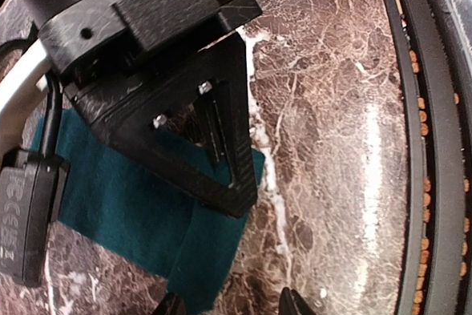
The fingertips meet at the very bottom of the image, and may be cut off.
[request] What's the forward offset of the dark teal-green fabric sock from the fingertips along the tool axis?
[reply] Still 7.2 cm.
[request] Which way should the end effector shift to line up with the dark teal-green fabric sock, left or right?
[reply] Left.
